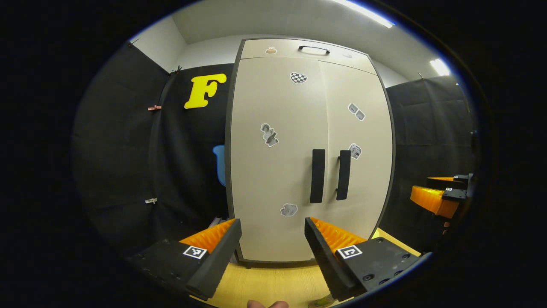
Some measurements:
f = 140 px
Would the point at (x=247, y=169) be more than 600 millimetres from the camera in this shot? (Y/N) N
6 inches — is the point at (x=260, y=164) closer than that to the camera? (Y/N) N
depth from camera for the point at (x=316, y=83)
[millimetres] 318 millimetres, roughly.
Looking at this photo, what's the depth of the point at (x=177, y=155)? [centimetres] The camera is 71.3 centimetres from the point at (x=177, y=155).
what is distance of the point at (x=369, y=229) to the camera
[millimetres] Its depth is about 339 millimetres.
